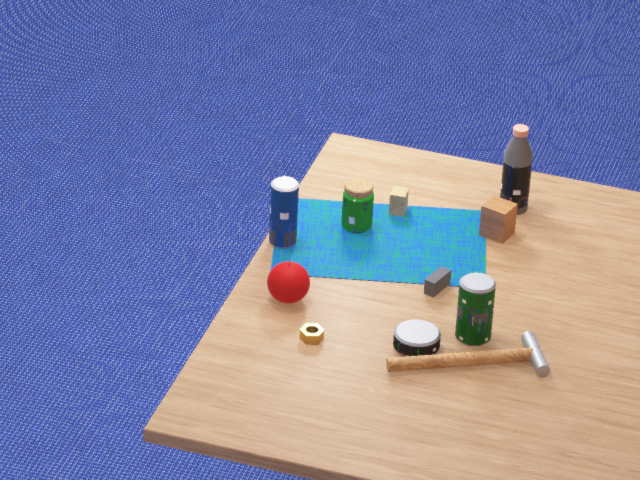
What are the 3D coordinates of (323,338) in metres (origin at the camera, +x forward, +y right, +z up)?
(4.867, 0.006, -0.179)

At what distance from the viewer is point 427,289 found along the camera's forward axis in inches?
196.78

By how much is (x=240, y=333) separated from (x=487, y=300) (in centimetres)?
45.4

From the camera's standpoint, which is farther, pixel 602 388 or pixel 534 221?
pixel 534 221

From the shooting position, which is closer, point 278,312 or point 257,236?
point 278,312

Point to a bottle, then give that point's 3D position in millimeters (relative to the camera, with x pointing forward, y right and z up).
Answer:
[517,169], at (5209, 385, 137)

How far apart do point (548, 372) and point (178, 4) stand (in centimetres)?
295.5

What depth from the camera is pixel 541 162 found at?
22.421ft

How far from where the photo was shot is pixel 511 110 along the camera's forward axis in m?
7.058

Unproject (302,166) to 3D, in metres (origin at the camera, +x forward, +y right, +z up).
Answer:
(6.765, -0.044, 0.186)

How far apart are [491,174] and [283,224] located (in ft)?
1.728

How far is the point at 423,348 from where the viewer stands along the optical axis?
481.1cm

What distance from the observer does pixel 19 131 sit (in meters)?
6.853

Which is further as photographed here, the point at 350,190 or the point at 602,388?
the point at 350,190

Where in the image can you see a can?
(416, 338)

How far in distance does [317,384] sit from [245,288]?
0.331 m

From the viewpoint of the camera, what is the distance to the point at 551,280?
16.631 ft

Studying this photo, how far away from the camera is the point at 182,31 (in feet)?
24.129

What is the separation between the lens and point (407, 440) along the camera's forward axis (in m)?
4.618
